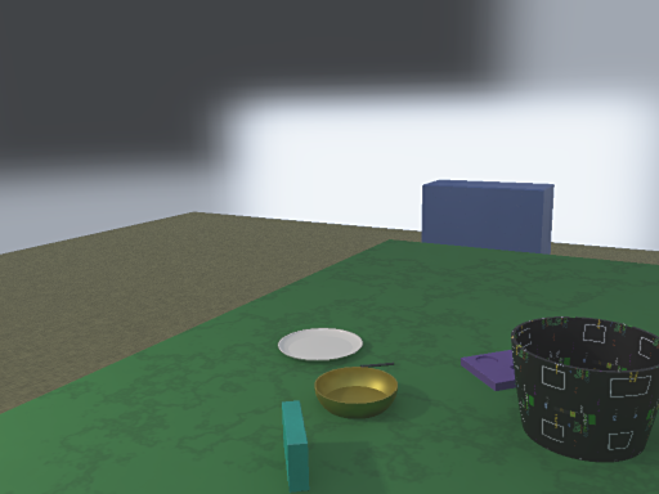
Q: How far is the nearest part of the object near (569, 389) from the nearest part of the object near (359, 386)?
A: 0.14 meters
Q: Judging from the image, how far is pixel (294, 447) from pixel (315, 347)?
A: 0.37 meters
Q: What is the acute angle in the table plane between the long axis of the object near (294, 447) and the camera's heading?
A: 7 degrees
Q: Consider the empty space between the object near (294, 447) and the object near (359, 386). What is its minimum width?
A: 0.06 meters
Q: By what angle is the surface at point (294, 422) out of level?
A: 0 degrees
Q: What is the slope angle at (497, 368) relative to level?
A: 4 degrees
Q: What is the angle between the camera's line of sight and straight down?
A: 77 degrees
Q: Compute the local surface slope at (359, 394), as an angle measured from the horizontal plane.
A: 0 degrees
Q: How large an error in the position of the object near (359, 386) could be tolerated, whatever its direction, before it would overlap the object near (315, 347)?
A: 0.07 meters
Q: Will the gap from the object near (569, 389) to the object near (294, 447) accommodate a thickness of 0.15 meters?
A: yes
